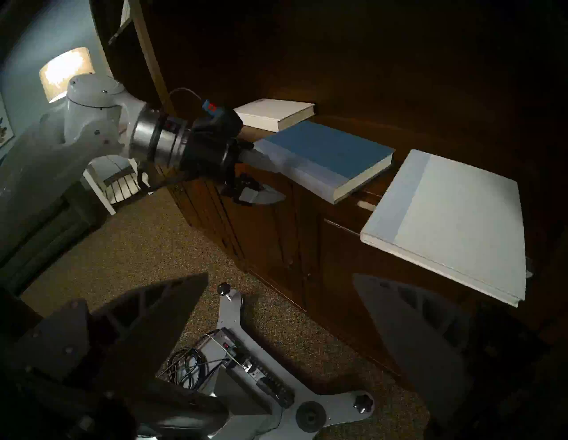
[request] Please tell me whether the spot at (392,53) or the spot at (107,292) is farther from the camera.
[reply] spot at (107,292)
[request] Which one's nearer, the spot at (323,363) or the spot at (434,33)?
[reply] spot at (434,33)
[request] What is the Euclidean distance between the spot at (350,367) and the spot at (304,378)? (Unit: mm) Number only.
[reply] 187
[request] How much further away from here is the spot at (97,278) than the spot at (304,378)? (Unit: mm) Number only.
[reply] 498
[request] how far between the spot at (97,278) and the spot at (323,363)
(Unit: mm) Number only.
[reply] 1489
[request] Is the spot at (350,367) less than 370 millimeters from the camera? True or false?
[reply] false
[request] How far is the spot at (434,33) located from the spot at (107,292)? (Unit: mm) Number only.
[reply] 1824
